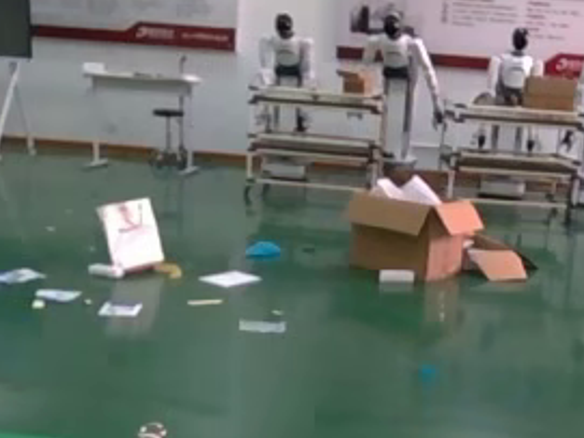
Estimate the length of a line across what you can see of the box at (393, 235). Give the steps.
True span ~ 52.4 cm
Edge pixels: (352, 232), (463, 242)
Span in pixels = sqrt((463 - 352)**2 + (242 - 232)**2) = 111 px
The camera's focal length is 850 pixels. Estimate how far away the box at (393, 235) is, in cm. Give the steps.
Depth = focal length * true span / span in pixels = 850 * 52.4 / 111 = 401.3 cm
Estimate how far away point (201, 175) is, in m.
5.43
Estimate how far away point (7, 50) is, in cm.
537.8
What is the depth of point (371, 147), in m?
4.75
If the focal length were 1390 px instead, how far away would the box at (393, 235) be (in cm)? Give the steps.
Depth = focal length * true span / span in pixels = 1390 * 52.4 / 111 = 656.2 cm
